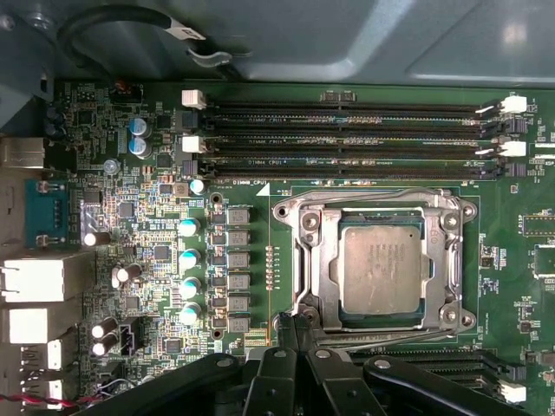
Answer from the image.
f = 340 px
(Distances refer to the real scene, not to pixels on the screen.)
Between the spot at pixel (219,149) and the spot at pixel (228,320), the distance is 8 centimeters.
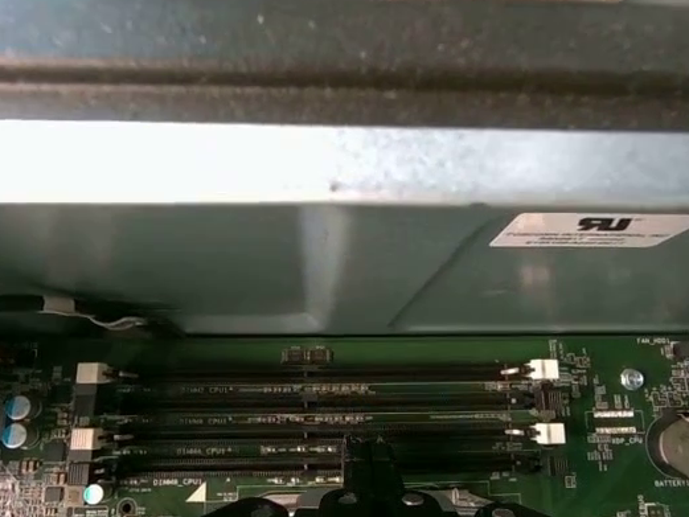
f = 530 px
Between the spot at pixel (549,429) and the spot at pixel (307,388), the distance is 8 centimeters.
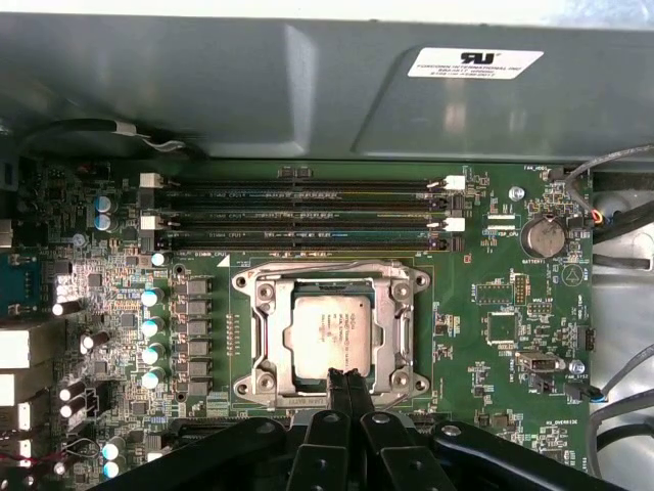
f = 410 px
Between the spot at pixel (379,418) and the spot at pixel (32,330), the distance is 16 centimeters.
